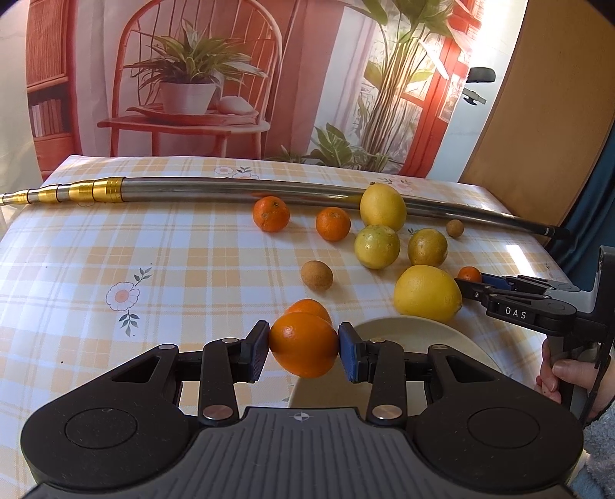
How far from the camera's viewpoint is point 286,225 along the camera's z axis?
1.032 ft

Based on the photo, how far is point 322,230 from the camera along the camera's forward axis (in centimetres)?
29.9

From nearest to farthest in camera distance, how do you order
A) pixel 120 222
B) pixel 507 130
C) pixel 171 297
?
pixel 171 297, pixel 120 222, pixel 507 130

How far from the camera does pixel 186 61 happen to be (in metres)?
0.51

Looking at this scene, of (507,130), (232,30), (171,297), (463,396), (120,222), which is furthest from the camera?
(507,130)

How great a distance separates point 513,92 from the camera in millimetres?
453

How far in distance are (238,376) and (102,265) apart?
0.21 meters

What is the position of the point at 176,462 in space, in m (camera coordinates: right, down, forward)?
(-0.024, 0.040, 0.041)

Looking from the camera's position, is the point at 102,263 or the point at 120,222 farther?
the point at 120,222

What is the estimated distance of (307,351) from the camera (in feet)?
0.42

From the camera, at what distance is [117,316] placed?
0.19 m

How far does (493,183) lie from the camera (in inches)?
23.74

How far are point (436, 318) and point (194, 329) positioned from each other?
0.20 metres

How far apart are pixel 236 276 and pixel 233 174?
0.19 m

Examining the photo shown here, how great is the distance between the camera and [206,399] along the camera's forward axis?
64 mm

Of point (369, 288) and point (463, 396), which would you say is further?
point (369, 288)

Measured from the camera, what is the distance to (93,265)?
0.713 feet

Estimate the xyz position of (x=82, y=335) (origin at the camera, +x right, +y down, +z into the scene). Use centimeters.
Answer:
(-16.9, 6.0, 16.9)

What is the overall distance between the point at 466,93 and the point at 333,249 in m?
0.91

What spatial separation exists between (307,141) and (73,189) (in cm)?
58.5

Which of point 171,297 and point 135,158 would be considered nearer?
point 171,297

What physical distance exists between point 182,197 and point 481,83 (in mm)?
1013

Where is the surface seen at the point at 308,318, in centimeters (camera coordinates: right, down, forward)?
(0.3, 2.9, 13.7)
